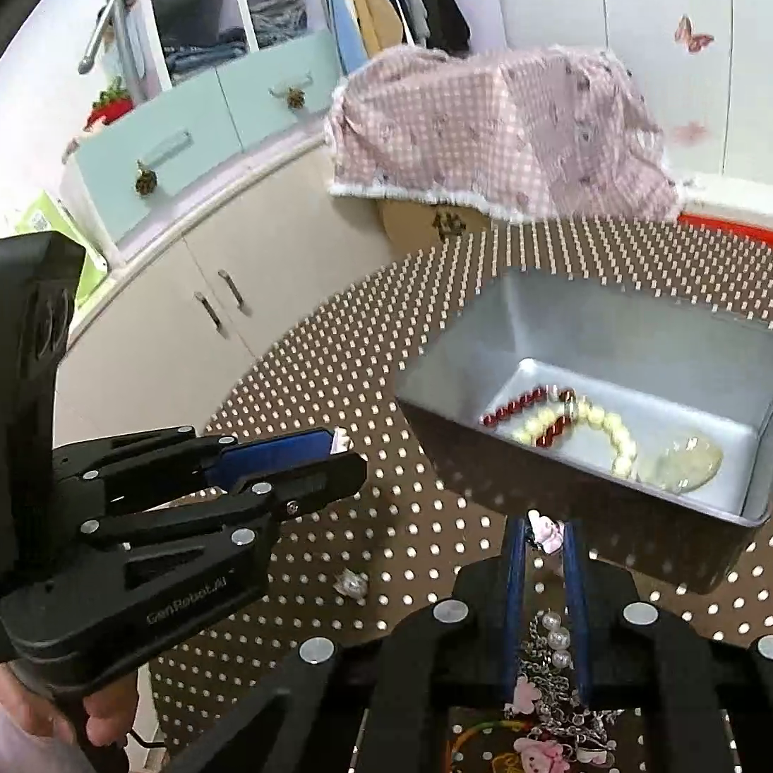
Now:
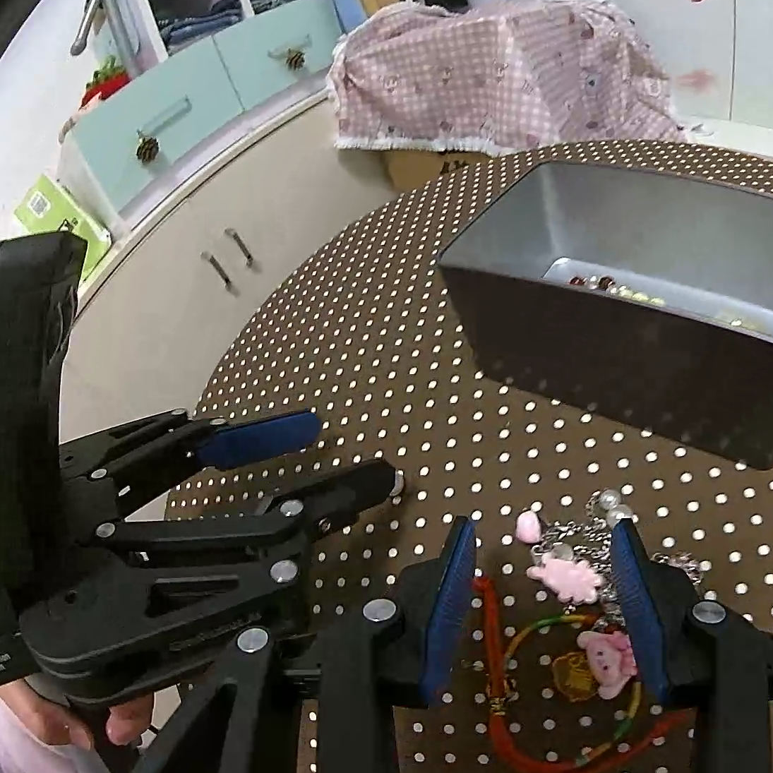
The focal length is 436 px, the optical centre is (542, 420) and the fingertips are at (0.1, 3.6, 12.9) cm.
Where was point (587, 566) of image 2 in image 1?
[527, 680]
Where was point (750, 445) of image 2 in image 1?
[692, 572]
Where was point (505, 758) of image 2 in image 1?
out of view
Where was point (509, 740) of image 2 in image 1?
out of view
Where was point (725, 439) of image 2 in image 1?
[668, 564]
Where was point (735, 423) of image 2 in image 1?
[676, 555]
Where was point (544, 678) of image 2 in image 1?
[486, 771]
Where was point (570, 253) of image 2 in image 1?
[534, 355]
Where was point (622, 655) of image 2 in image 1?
[552, 761]
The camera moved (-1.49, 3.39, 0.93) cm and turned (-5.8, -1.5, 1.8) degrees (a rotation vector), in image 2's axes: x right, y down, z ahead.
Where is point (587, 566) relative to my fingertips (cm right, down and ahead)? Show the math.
Match in image 1: (527, 680)
Lens distortion: too large to triangulate
Estimated depth ~ 14.4 cm
Right of the camera ~ 1.6 cm
Down from the camera ~ 5.1 cm
From the fingertips = (right, down, depth) - fingertips = (1.6, 5.1, 14.4) - (0.1, 3.6, 12.9) = (1.5, 1.5, 1.5) cm
Between the fingers? maybe
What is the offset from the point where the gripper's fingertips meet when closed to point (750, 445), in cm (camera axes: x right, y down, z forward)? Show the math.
Match in image 1: (692, 572)
Lens distortion: too large to triangulate
Estimated depth ~ 15.1 cm
Right of the camera ~ 7.9 cm
Down from the camera ~ 1.0 cm
From the fingertips = (right, down, depth) - fingertips = (7.9, 1.0, 15.1) - (0.1, 3.6, 12.9) = (7.8, -2.6, 2.2) cm
Between the fingers? no
